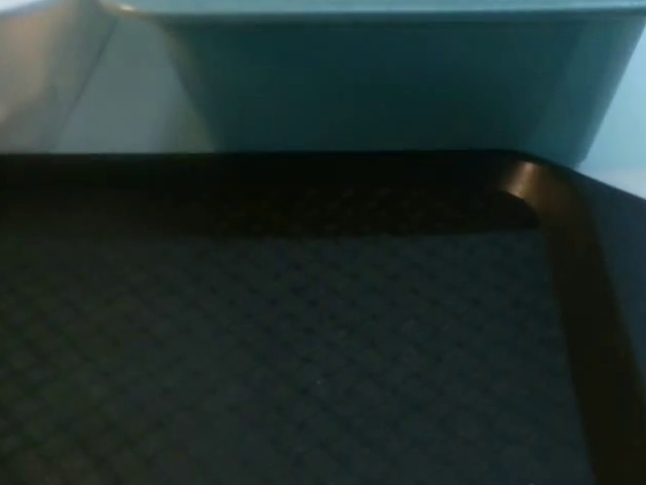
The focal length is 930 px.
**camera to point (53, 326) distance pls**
0.345 m

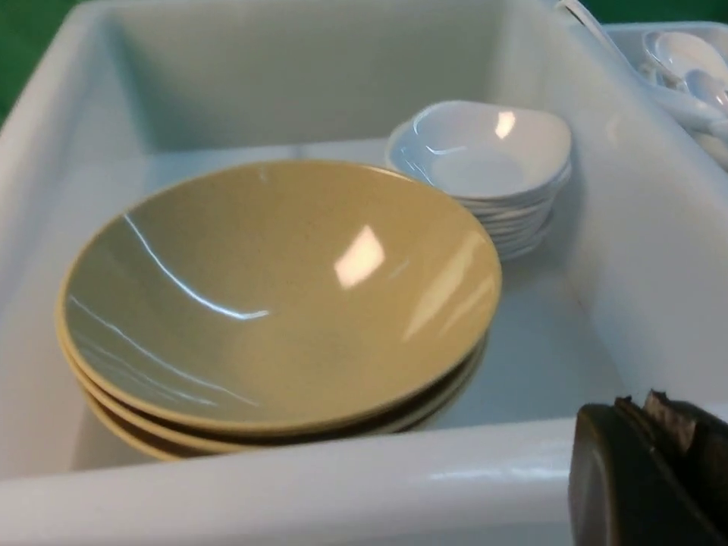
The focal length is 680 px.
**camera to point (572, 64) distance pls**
0.517 m

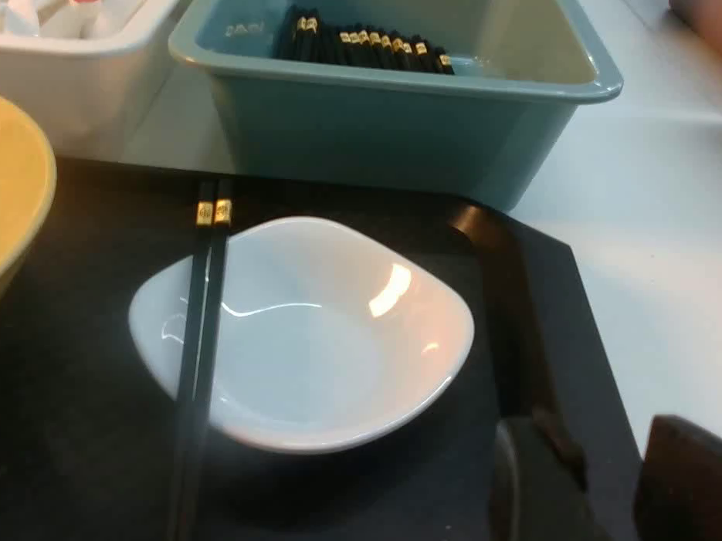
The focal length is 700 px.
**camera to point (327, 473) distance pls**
0.264 m

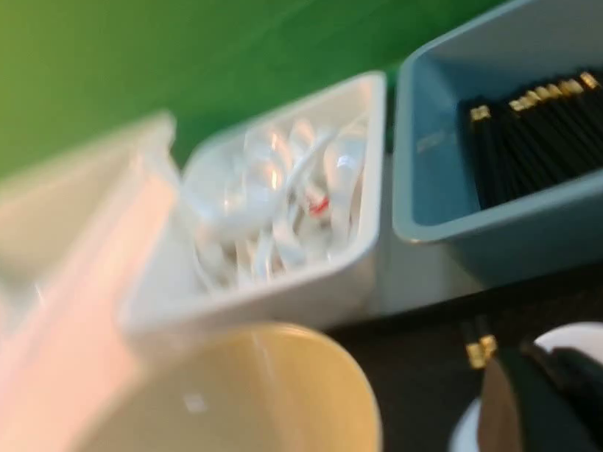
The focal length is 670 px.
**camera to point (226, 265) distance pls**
0.550 m

